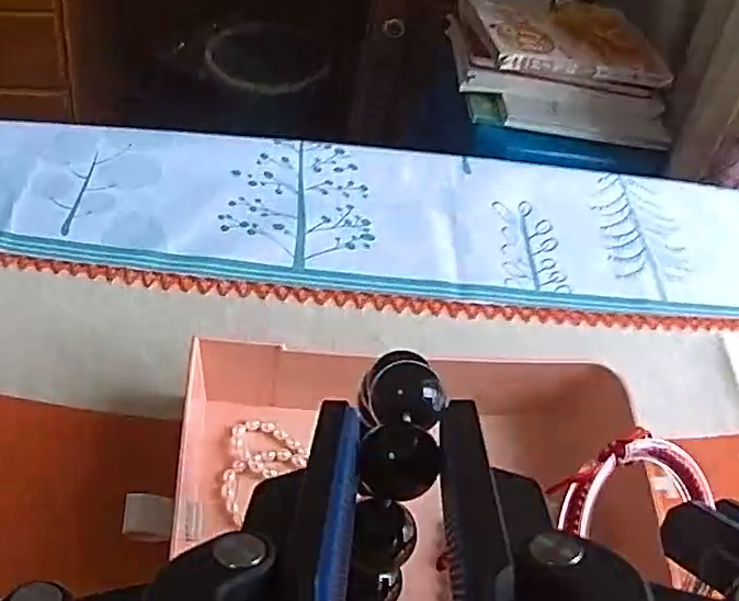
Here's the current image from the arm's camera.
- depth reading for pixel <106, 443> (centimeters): 26.6
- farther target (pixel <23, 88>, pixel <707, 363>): pixel <23, 88>
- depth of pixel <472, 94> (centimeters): 77.5
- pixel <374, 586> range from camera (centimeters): 12.1
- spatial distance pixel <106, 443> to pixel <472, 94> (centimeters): 63.9
